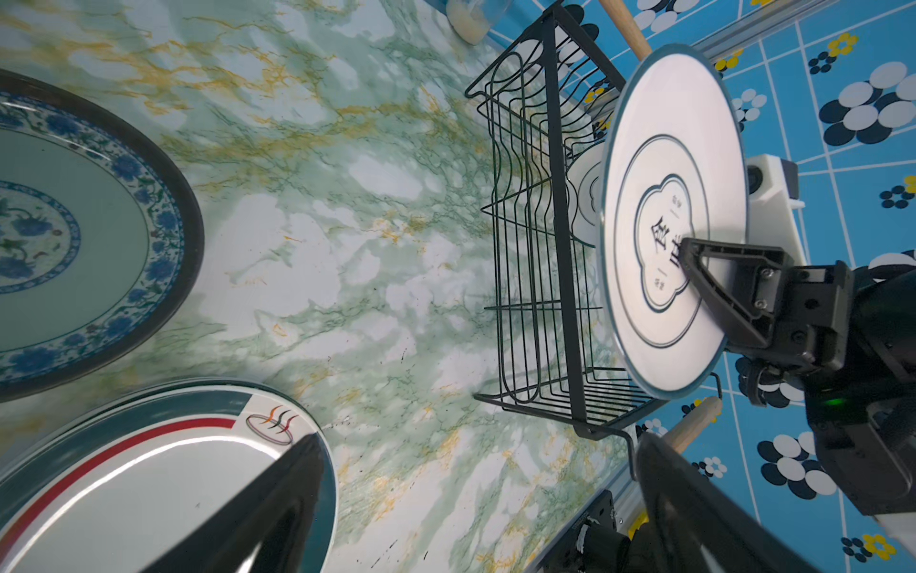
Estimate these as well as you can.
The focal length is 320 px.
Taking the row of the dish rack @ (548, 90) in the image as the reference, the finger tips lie below it.
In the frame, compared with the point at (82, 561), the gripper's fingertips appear higher.
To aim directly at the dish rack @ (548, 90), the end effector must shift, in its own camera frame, up.
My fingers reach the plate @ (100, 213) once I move 21.2 centimetres to the left, 3.2 centimetres up and 11.3 centimetres forward.
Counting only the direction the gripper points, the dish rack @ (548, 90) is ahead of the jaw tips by 31.2 centimetres.
